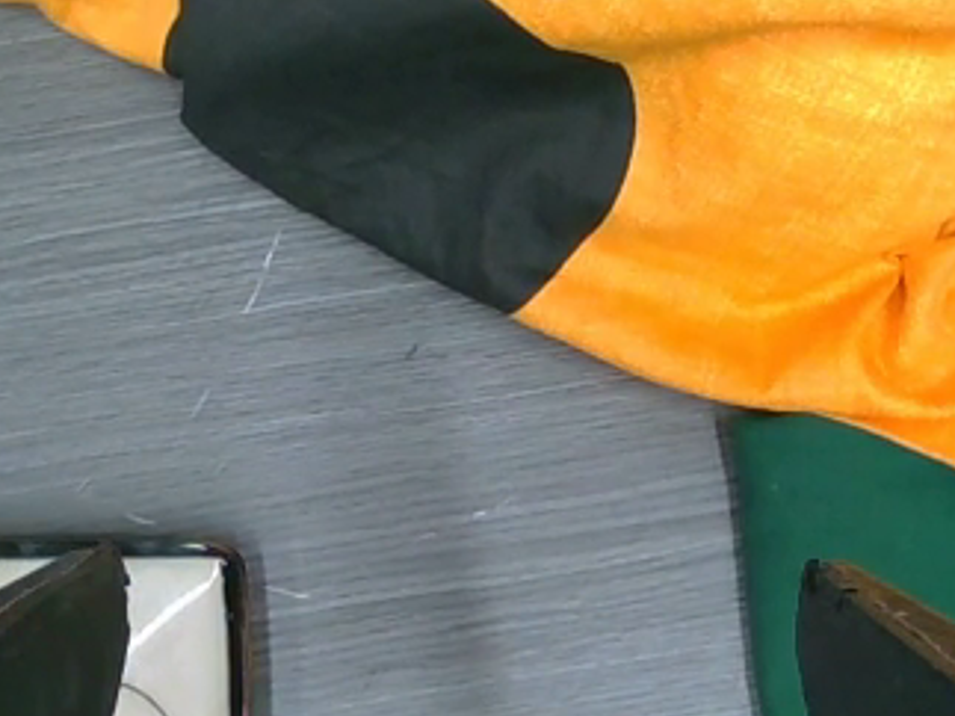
The Euclidean distance from the gripper fingertips to the green cloth at (823,492) is 20.1 cm.
